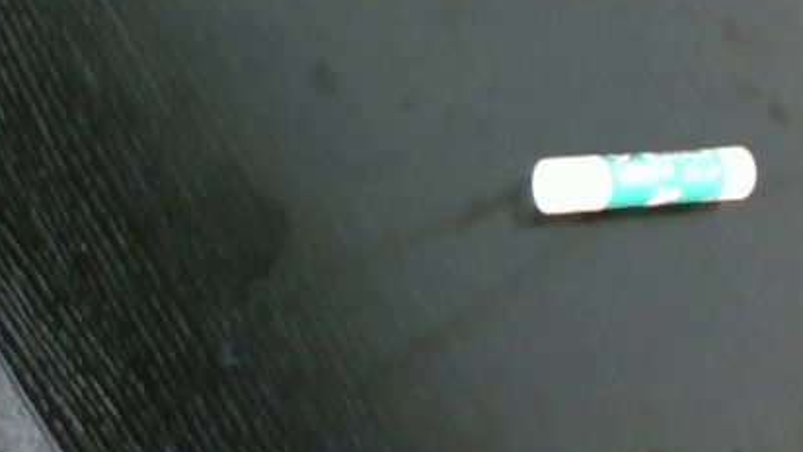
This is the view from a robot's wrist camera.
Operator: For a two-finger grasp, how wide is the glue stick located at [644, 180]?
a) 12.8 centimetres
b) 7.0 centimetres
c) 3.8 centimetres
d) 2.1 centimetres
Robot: d) 2.1 centimetres
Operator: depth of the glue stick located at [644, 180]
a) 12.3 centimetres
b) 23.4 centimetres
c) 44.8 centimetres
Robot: c) 44.8 centimetres
